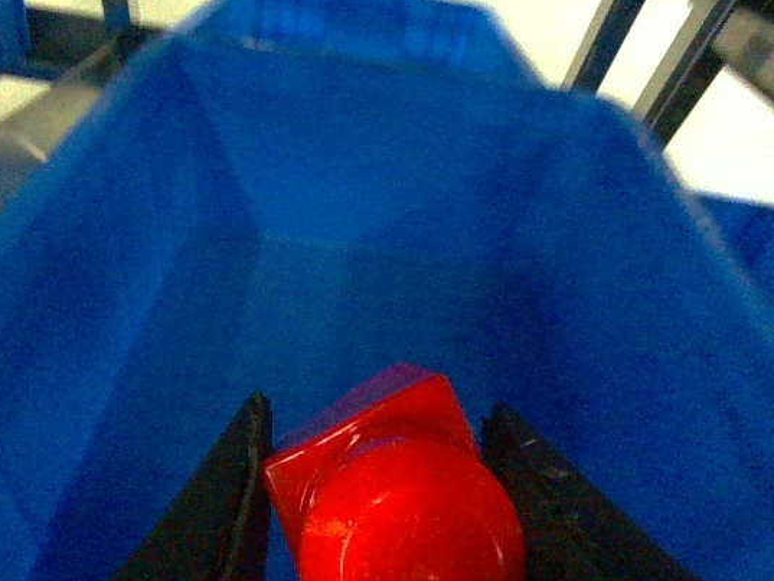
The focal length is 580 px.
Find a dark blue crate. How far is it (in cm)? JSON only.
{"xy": [327, 247], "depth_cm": 49.7}
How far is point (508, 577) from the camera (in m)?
0.071
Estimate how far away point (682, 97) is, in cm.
73.1
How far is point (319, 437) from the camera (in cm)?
8.4
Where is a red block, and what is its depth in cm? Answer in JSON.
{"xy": [392, 506], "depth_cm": 7.0}
